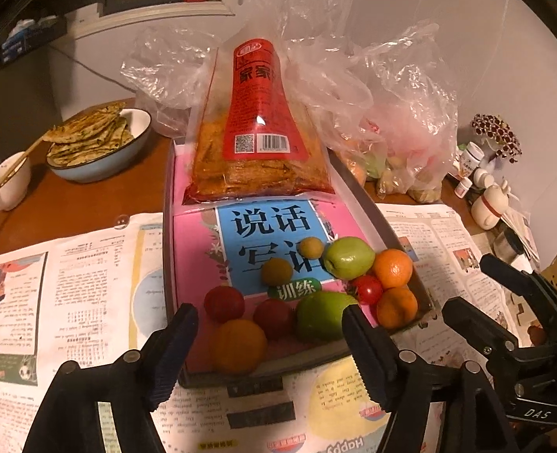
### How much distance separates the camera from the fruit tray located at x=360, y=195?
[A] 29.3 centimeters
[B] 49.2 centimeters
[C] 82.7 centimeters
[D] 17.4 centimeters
A

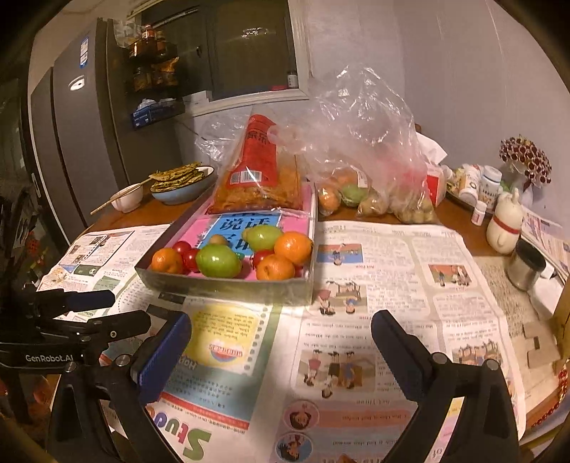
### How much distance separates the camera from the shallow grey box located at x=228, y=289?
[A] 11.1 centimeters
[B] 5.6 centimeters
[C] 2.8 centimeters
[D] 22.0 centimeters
D

